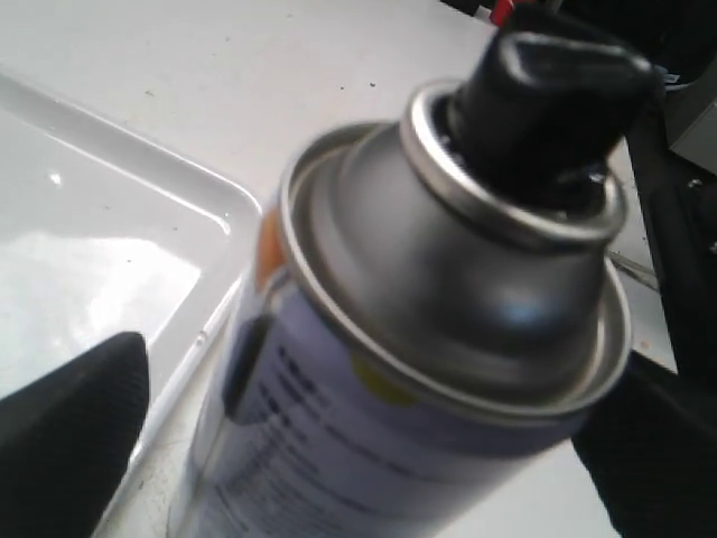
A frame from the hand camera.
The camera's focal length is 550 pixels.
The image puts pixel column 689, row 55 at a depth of 154.6 cm.
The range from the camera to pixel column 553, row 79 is 6.0 cm.
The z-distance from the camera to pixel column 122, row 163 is 24.4 cm.
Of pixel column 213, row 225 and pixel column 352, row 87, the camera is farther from pixel column 352, row 87.
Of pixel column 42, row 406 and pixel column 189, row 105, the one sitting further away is pixel column 189, row 105.
